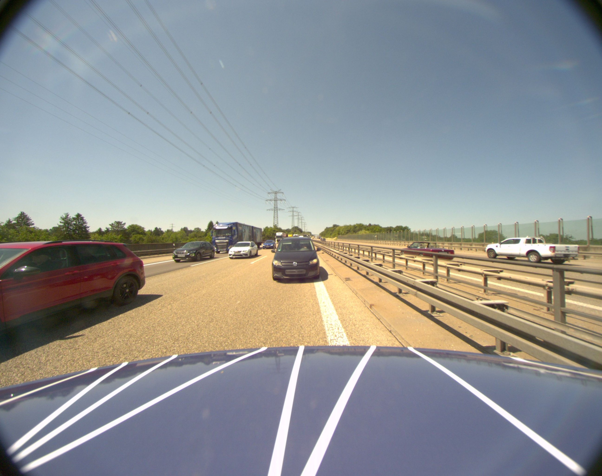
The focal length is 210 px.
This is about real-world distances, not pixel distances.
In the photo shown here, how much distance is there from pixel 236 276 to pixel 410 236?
153ft

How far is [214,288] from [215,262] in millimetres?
8926

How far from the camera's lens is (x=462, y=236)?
104 ft

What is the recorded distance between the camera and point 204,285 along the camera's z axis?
7985mm

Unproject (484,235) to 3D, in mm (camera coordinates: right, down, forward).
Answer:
(23892, -598, 27685)

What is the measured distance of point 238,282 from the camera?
8.34 meters

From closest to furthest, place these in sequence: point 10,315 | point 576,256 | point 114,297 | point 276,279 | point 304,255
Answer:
point 10,315 < point 114,297 < point 276,279 < point 304,255 < point 576,256

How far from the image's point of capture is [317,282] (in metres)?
7.82

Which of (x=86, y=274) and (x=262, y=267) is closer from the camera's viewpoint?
(x=86, y=274)

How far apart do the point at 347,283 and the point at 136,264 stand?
6.30m

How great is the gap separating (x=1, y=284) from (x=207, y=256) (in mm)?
14721

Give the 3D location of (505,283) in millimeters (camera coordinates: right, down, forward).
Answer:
(4387, 936, 4570)

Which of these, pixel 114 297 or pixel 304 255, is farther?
pixel 304 255

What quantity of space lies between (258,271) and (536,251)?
1868 cm

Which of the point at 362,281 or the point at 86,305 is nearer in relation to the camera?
the point at 86,305

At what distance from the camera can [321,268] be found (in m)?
11.3

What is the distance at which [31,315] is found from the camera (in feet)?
11.3

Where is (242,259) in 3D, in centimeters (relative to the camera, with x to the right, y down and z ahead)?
(-498, 160, 1770)

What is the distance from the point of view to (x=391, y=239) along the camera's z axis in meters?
57.8

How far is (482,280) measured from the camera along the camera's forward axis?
5.19m

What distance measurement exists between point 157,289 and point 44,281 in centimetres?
405

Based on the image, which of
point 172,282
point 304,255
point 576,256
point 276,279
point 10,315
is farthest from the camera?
point 576,256

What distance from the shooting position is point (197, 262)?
1604 cm
